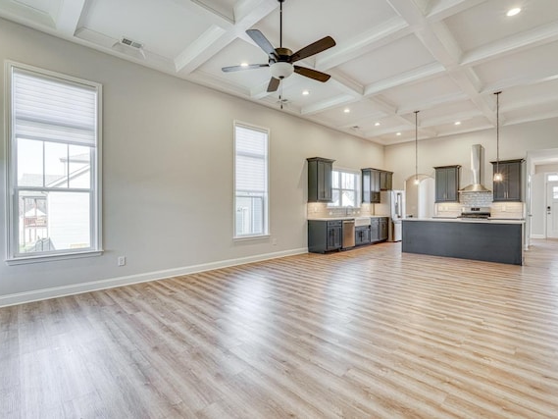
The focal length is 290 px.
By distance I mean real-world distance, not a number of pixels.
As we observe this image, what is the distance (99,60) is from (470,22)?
5.06 m

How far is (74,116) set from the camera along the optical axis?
4039 mm

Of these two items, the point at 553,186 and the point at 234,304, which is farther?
the point at 553,186

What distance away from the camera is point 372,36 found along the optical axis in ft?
12.8

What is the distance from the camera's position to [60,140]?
3.93 metres

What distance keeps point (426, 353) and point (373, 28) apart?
389 cm

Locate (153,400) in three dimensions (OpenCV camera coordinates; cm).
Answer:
(-77, 118, 180)

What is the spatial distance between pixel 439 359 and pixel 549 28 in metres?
4.38

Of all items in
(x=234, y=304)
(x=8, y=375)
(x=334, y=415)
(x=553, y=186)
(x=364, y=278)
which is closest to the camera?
(x=334, y=415)

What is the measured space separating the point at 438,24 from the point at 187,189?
14.5 feet

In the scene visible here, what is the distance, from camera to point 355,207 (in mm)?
9172

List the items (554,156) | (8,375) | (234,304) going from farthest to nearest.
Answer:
(554,156) → (234,304) → (8,375)

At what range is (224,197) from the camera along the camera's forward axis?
18.7 feet

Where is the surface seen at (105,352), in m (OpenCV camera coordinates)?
(-1.42, 1.17, 2.41)

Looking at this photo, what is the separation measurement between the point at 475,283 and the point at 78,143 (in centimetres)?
612

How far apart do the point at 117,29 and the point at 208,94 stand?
1.78 meters

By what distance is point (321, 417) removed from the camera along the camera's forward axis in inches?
63.7

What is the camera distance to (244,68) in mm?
3475

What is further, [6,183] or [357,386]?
[6,183]

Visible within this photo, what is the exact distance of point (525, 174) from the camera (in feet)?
25.4

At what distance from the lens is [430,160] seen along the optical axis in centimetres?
931

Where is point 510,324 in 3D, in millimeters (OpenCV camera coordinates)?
(2297, 1137, 2832)

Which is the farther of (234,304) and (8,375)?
(234,304)
